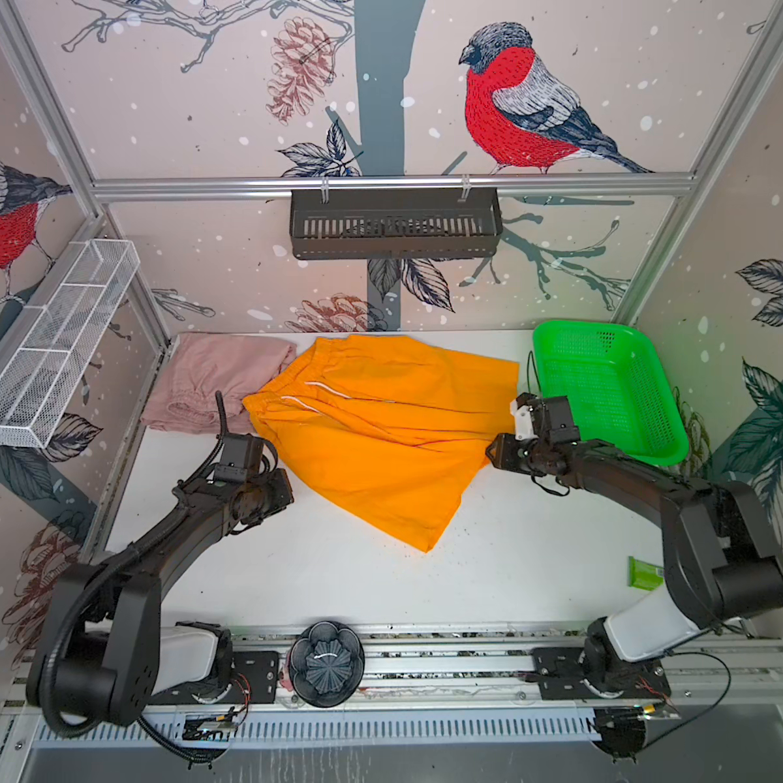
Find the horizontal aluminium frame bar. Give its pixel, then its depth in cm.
(304, 188), 91.6 cm
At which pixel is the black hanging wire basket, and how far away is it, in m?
(350, 224), 1.076 m
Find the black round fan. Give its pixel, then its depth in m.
(326, 658), 0.753 m
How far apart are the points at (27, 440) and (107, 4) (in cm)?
67.3
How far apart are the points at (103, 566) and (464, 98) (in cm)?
90.2
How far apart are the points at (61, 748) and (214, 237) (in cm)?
93.7
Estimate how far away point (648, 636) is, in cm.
57.9
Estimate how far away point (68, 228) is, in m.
0.927
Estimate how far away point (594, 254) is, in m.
1.093
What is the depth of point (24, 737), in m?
0.703
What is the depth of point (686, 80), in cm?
82.4
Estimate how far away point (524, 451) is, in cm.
81.8
